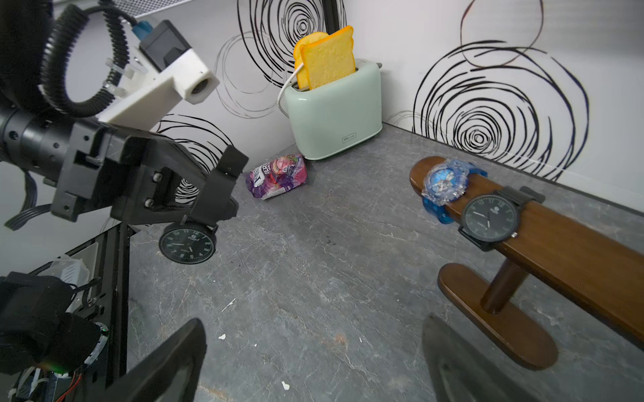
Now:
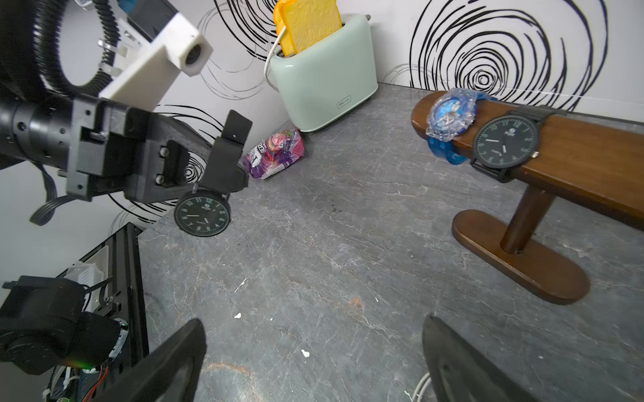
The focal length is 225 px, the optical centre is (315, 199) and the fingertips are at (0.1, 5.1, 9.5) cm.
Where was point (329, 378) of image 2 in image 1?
out of view
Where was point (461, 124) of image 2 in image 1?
[453, 193]
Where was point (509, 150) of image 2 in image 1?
[492, 226]
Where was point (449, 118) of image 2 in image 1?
[443, 185]
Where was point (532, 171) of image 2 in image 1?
[511, 248]
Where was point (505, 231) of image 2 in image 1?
[486, 290]
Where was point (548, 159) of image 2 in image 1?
[525, 241]
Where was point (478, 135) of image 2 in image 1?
[467, 206]
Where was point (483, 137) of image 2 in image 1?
[471, 209]
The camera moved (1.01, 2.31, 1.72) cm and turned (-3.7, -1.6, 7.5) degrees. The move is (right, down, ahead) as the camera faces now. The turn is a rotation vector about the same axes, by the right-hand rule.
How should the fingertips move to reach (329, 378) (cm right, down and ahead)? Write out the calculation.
In image 1: out of view, so can't triangulate
Estimated depth ≈ 24.7 cm
Right of the camera ≈ 1.6 cm
Down from the camera ≈ 18.3 cm
From the fingertips = (right, down, depth) − fingertips = (1.6, 18.3, 24.7) − (0.1, 5.1, 9.5) = (1.5, 13.2, 15.2) cm
Between the fingers? no
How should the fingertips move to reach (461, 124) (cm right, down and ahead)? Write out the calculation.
In image 1: (453, 193)
Lens distortion: small, but non-square pixels can throw off triangulation
Estimated depth ≈ 19.2 cm
Right of the camera ≈ 12.5 cm
Down from the camera ≈ -6.0 cm
From the fingertips = (right, down, depth) − fingertips = (12.5, -6.0, 19.2) − (0.1, 5.1, 9.5) = (12.4, -11.1, 9.7) cm
Between the fingers? no
